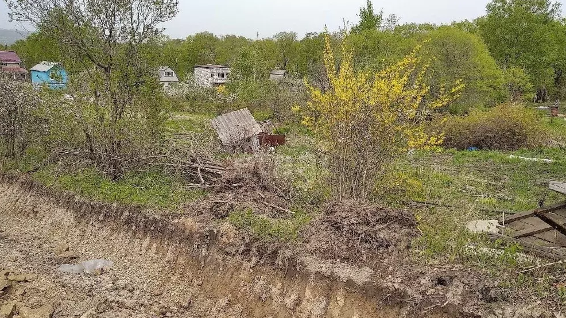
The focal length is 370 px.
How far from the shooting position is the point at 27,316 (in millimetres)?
5396

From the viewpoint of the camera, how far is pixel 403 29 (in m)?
33.6

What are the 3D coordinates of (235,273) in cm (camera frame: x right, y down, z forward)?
(-75, 180, 586)

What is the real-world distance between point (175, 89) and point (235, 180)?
21.7 m

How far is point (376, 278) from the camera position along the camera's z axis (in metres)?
4.92

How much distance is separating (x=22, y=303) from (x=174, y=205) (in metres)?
2.82

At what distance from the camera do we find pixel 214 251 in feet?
20.6

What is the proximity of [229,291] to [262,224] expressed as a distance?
121 centimetres

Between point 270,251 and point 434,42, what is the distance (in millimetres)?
18798

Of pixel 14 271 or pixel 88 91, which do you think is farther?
pixel 88 91

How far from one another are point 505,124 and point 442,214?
31.4ft

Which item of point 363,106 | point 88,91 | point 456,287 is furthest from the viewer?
point 88,91

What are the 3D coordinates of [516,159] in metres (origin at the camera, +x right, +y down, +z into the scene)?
(7.15, 0.01, 11.42)

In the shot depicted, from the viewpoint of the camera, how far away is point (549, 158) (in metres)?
11.7

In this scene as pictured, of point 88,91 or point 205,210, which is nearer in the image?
point 205,210

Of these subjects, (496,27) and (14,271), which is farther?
(496,27)

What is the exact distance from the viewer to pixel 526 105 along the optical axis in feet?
76.4

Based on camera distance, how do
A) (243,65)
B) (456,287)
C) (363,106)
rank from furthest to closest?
(243,65)
(363,106)
(456,287)

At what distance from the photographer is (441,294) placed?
4.54 metres

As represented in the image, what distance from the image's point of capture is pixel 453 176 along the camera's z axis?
9.71m

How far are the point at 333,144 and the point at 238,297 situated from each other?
2.88m

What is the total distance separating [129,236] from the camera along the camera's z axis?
23.9 ft

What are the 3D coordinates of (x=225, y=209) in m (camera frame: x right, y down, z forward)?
(-1.06, 0.94, 6.93)
